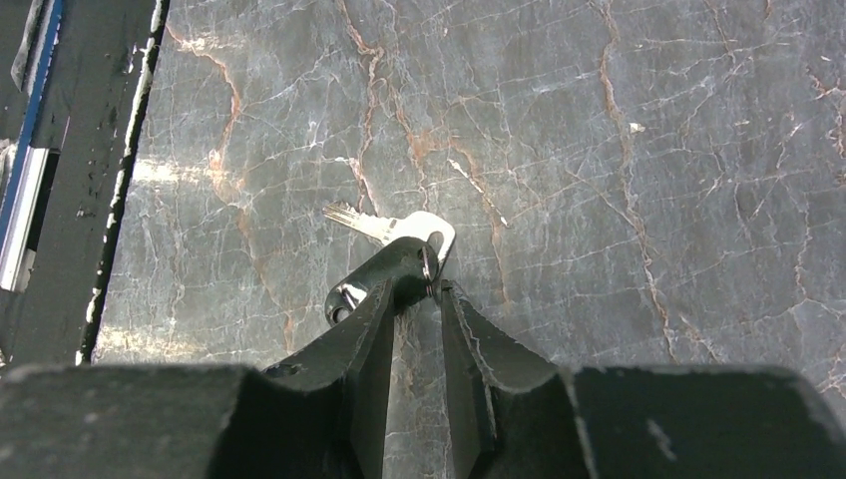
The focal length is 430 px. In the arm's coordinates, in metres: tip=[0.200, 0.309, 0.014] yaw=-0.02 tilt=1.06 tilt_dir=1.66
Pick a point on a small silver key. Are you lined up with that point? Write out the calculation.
Small silver key: pixel (421, 224)
Going straight down, the gripper lands at: (417, 289)
Gap right in the image ~ 0.000 m
Gap up in the image ~ 0.025 m
Image right, in the arm's axes = (cos(yaw), sin(yaw)) = (cos(-0.02), sin(-0.02)) = (1.000, -0.020)
Image up, in the arm's axes = (-sin(yaw), cos(yaw)) = (0.020, 1.000)
Move = gap right * image right + gap up * image up = 0.000 * (1.000, -0.020) + 0.025 * (0.020, 1.000) = (0.001, 0.025) m
New position = tip + move = (0.200, 0.309) + (0.001, 0.025) = (0.201, 0.334) m
Length of the move = sqrt(0.001**2 + 0.025**2) = 0.025 m
Lined up (within 0.02 m)? 0.025 >= 0.02, so no
